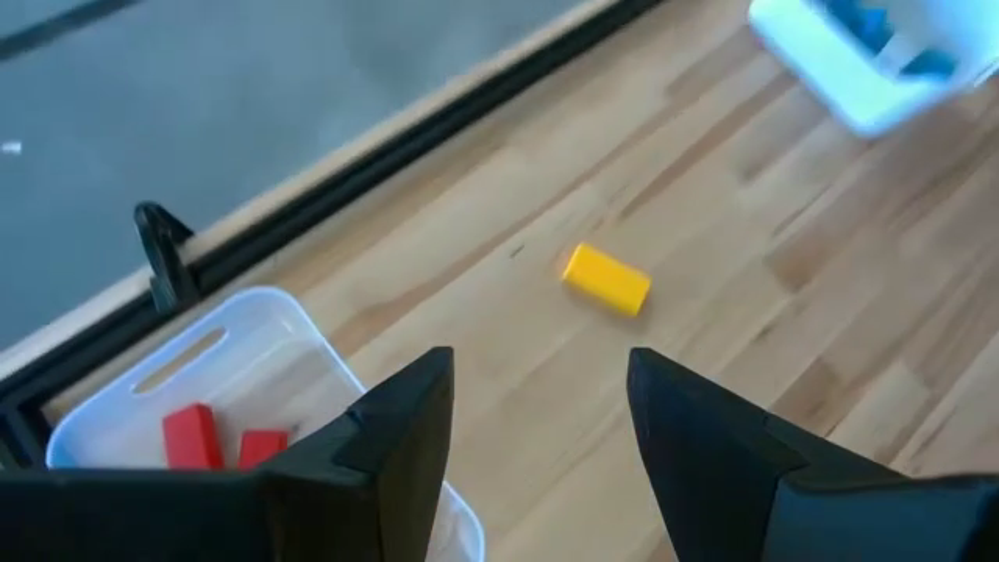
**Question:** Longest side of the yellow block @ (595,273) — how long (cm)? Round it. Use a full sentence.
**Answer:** Measured end to end, the yellow block @ (595,273) is approximately 6 centimetres.

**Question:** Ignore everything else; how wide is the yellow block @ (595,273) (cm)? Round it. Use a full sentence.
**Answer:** Side to side, the width of the yellow block @ (595,273) is about 3 centimetres.

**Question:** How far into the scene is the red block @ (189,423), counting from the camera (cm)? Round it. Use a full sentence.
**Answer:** The red block @ (189,423) is at a depth of 31 centimetres.

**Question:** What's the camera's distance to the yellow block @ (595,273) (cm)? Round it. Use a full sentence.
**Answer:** In camera coordinates, the yellow block @ (595,273) has a depth of 38 centimetres.

